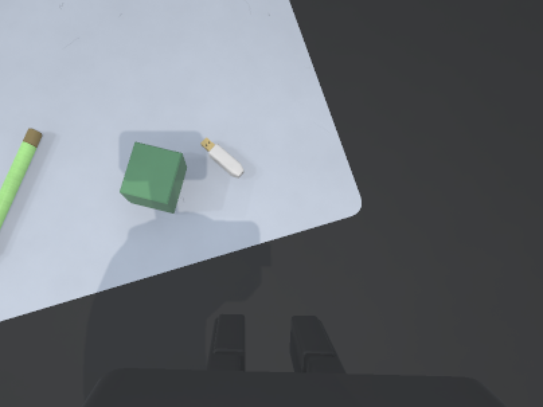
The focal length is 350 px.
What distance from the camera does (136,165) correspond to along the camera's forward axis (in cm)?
28.8

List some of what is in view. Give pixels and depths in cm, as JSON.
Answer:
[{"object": "marker", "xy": [4, 199], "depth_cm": 29.0}, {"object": "block", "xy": [153, 177], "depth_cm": 28.7}, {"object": "plug", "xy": [223, 159], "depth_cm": 32.4}]

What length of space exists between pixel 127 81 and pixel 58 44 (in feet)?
0.262

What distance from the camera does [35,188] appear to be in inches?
12.09

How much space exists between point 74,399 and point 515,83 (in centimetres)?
50.7

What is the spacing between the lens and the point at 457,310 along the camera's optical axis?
324mm

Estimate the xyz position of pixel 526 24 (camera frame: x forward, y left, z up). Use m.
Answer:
(0.412, -0.249, 0.174)

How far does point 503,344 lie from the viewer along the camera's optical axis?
32.1 cm

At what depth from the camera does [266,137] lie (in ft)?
1.139

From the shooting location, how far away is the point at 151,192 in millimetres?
283

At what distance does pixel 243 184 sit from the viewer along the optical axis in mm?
332

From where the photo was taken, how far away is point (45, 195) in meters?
0.306

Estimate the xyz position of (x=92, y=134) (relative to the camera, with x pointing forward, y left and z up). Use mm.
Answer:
(327, 173, 65)
